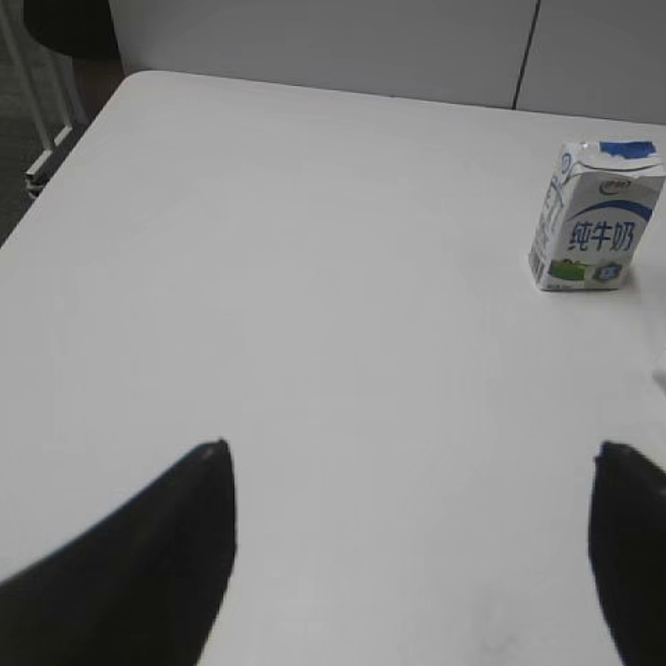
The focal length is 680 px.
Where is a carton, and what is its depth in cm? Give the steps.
Position in the image: (605, 188)
Opposite edges: (569, 289), (620, 142)
Apparent size = √((620 − 569)² + (289 − 142)²) = 156 px
Actual size ≈ 11.3 cm
Depth = focal length × actual size ÷ apparent size = 680 × 11.3 ÷ 156 = 49.3 cm
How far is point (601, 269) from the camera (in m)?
0.51
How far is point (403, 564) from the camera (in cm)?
36.5
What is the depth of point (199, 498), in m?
0.10
